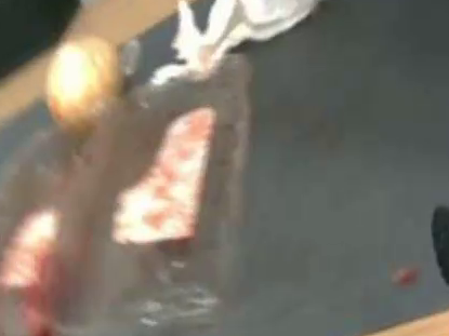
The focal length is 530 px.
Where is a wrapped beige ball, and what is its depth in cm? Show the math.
Location: (81, 80)
Opposite edges: (44, 83), (122, 83)
Size in the image = 122 − 44 = 78 px
Physical size ≈ 7.3 cm
Distance = focal length × physical size ÷ size in the image = 530 × 7.3 ÷ 78 = 49.6 cm
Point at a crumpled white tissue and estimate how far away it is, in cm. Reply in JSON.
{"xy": [245, 14], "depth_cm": 42.3}
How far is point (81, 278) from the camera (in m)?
0.345
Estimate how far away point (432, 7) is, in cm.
33.7
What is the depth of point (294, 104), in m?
0.349
